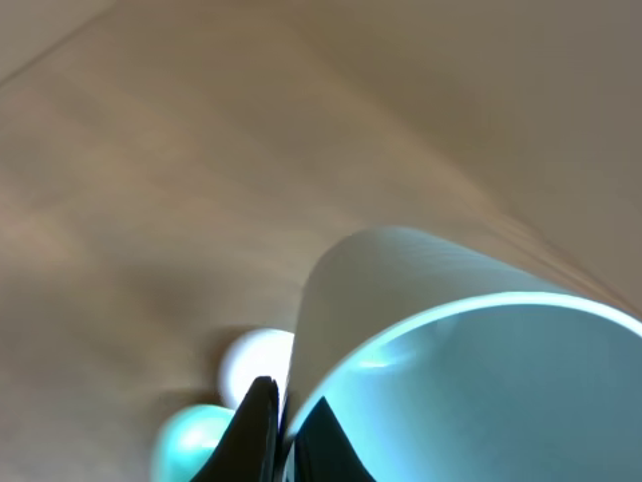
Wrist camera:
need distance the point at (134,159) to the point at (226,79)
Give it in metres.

about 0.150 m

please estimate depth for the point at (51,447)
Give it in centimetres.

about 35.7 cm

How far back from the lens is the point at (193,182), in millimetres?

about 463 mm

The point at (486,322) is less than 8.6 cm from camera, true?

no

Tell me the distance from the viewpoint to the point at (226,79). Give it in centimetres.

about 51.3 cm

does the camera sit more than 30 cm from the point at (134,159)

yes

